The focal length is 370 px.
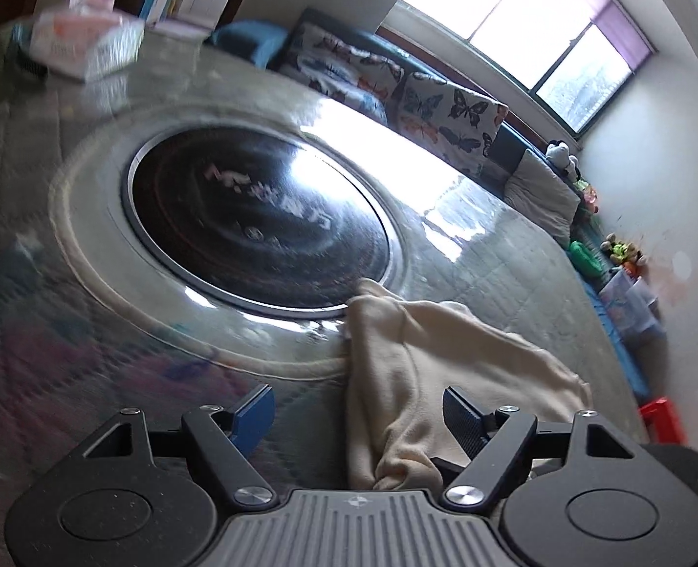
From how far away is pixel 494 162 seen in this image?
205.8 centimetres

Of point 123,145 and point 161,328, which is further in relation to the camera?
point 123,145

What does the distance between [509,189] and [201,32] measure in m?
3.070

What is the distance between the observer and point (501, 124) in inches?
76.18

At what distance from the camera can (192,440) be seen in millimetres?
77

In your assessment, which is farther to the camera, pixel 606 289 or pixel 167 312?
pixel 606 289

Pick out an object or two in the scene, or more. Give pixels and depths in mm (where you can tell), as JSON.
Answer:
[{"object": "quilted table", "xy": [504, 273], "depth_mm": 427}, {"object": "tissue box", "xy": [84, 43]}, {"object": "sofa", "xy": [406, 92], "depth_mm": 1754}, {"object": "window", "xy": [529, 24]}, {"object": "round black hob", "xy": [260, 224], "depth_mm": 257}]

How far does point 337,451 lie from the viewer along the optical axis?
0.552ft

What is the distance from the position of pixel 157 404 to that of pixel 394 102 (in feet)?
6.442

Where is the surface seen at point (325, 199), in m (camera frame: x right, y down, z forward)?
(-0.021, -0.075, 0.321)

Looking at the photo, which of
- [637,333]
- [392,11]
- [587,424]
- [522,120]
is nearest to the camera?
[587,424]

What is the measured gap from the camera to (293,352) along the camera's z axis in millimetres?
197

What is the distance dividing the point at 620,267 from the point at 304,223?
225.4cm

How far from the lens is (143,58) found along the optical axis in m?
0.345

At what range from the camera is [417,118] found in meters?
1.797

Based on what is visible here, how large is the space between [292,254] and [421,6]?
2818mm

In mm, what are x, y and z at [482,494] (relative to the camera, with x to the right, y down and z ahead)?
(26, 41, 59)

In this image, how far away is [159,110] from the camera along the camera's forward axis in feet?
0.942
